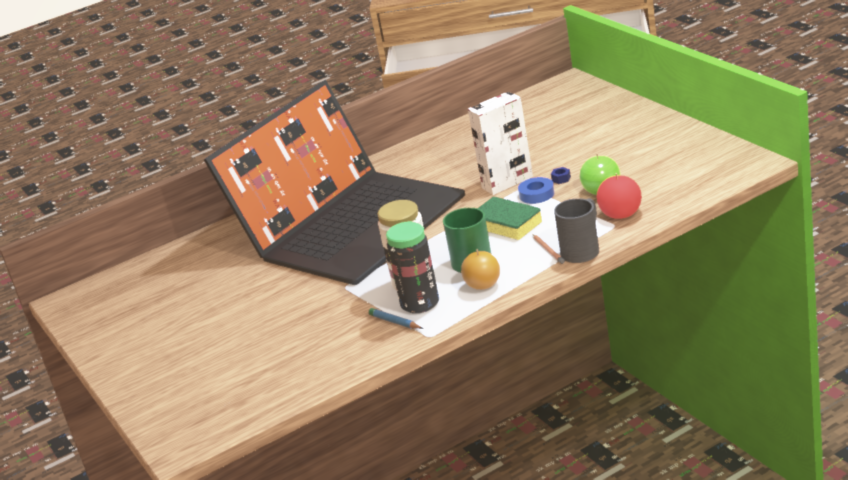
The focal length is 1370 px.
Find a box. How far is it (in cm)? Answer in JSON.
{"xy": [500, 142], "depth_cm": 248.5}
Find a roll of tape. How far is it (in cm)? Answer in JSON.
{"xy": [536, 190], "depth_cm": 246.4}
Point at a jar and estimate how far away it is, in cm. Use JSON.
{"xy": [412, 267], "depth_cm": 217.0}
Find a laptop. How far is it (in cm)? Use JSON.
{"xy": [316, 190], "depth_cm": 255.4}
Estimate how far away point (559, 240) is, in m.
2.268
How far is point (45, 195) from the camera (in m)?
4.737
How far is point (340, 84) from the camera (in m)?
5.113
